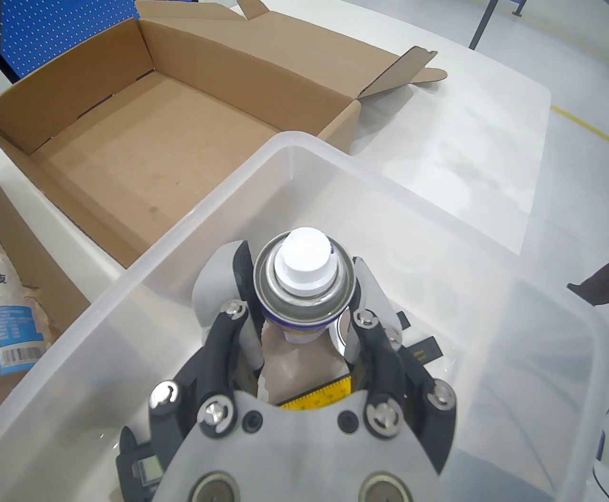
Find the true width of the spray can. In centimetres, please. 4.7
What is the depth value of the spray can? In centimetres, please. 7.9
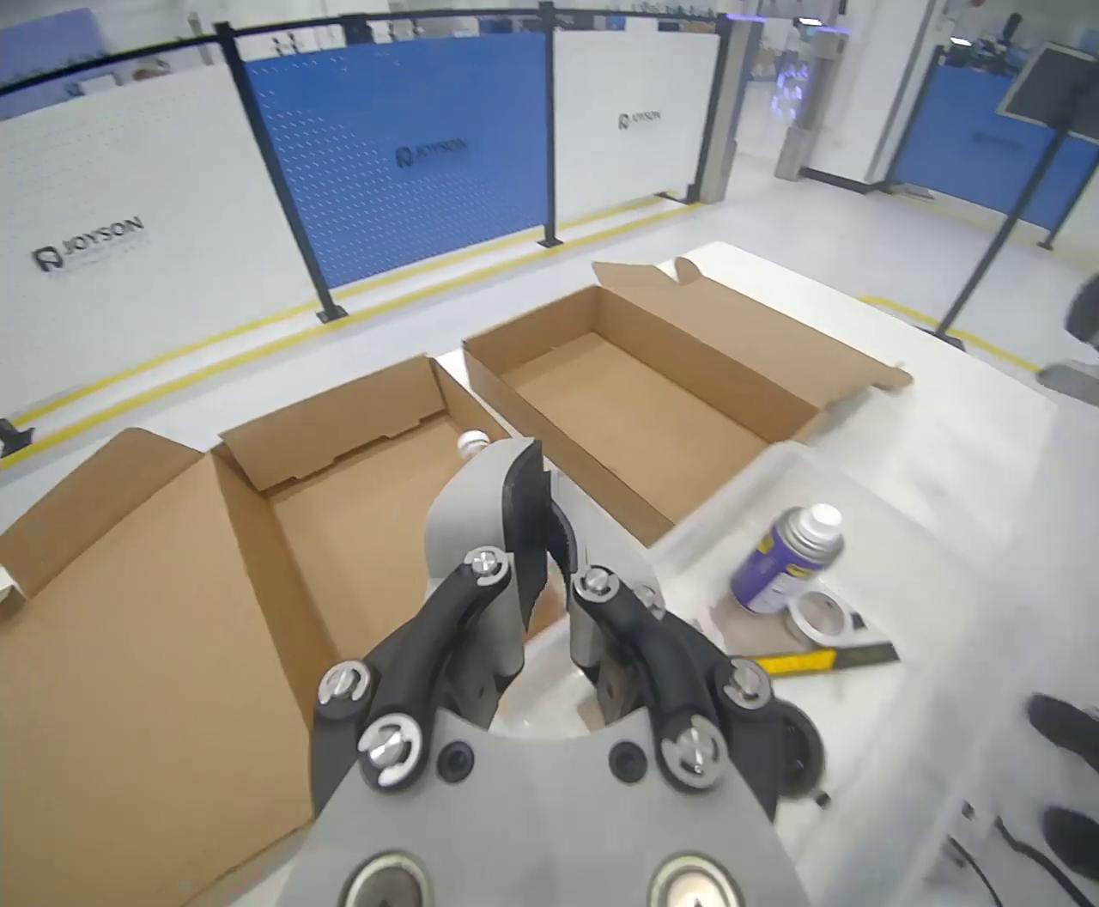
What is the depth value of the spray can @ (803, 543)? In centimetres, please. 26.0
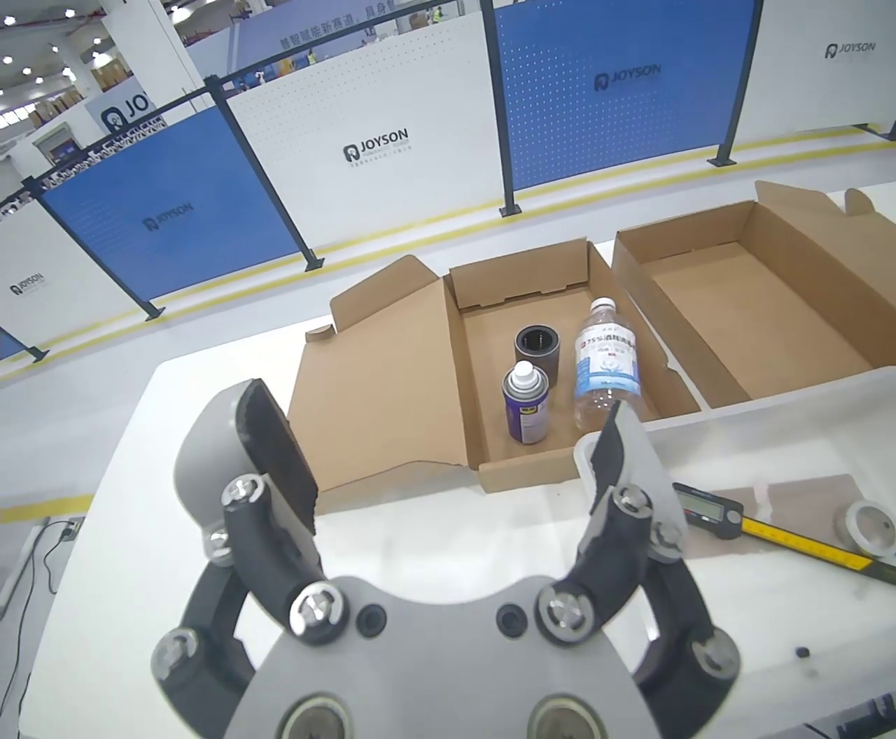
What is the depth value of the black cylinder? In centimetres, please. 40.1
